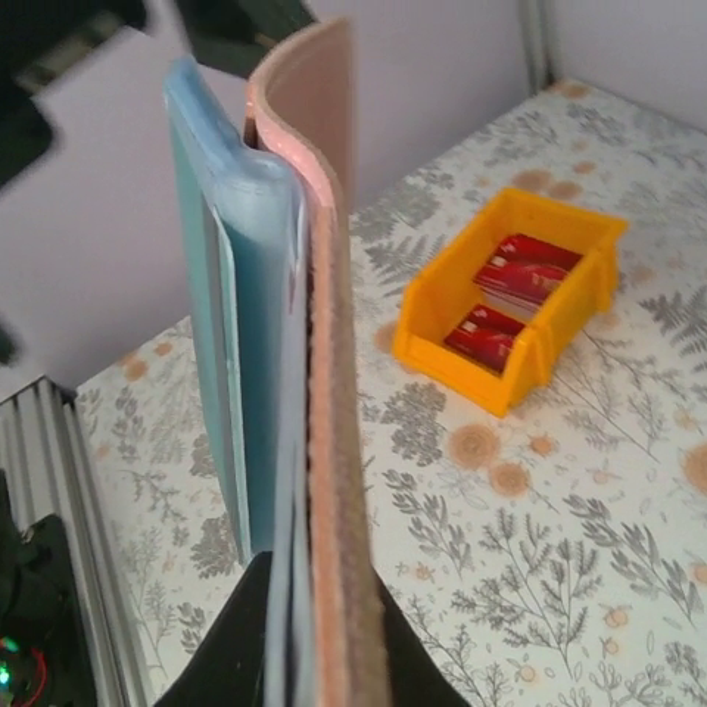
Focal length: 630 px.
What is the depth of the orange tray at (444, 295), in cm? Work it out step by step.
Real size ≈ 18.5 cm
Edges: (438, 381), (579, 209)
Size in pixels = √((579 - 438)² + (381 - 209)²) = 222 px
Depth = focal length · real size / size in pixels = 630 · 18.5 / 222 = 52.5 cm
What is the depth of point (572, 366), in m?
0.526
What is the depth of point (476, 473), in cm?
50.0
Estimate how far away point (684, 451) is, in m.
0.452
